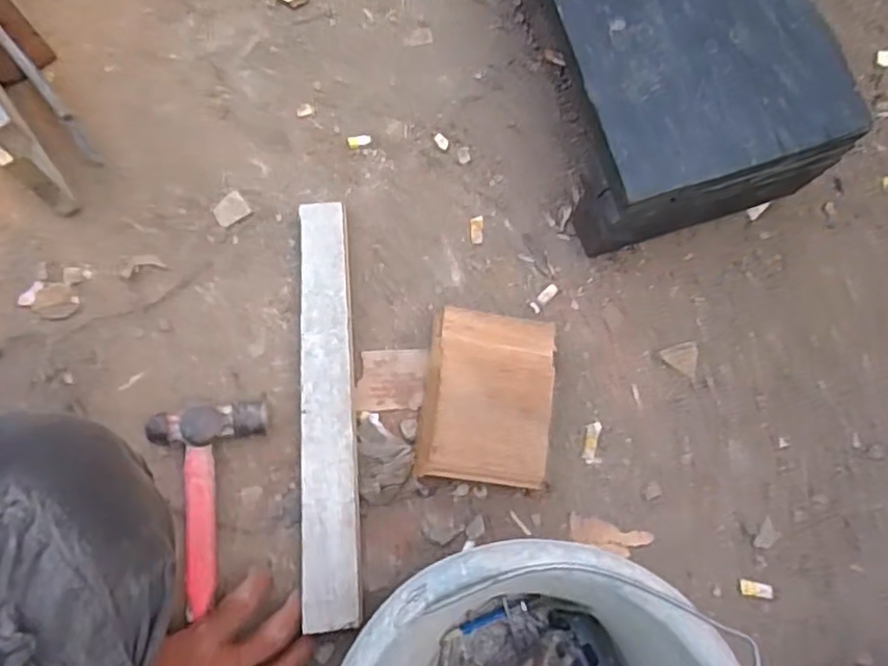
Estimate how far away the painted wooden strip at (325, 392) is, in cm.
57.9
